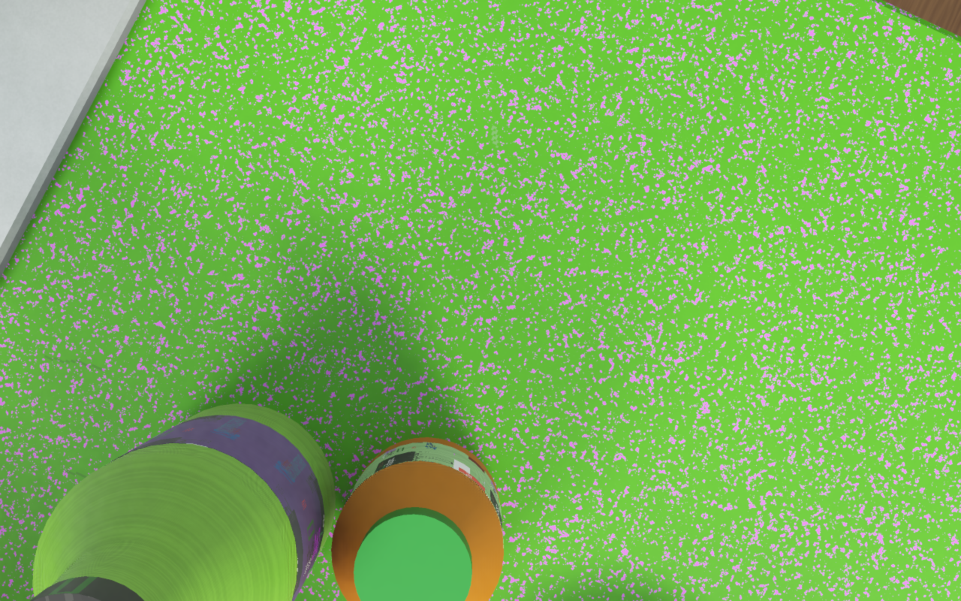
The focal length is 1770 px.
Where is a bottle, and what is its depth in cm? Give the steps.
Location: (420, 527)
Endpoints: (338, 519), (501, 519)
Size in pixels = 501 - 338 = 163 px
Physical size ≈ 4.4 cm
Distance = focal length * physical size / size in pixels = 1770 * 4.4 / 163 = 47.8 cm
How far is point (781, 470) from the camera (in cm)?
55.4
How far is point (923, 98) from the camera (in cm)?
55.1
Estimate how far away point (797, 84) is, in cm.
55.1
